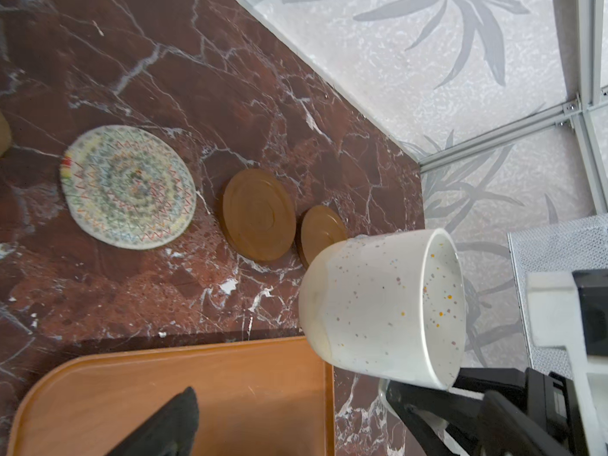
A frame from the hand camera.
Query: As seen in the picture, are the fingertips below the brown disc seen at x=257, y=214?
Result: Yep.
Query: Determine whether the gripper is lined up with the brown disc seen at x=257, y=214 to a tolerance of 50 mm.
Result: Nope.
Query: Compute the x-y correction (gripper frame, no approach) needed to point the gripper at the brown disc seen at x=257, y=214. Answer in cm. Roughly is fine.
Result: 9 cm to the left and 5 cm down.
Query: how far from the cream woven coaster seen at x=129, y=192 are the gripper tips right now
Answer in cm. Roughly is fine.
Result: Approx. 27 cm.
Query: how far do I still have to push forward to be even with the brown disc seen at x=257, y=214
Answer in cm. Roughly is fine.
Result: Approx. 28 cm.
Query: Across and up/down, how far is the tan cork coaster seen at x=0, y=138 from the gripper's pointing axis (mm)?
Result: 236 mm to the left and 57 mm up.
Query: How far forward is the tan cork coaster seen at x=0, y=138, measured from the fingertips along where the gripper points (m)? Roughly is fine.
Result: Approx. 0.16 m.
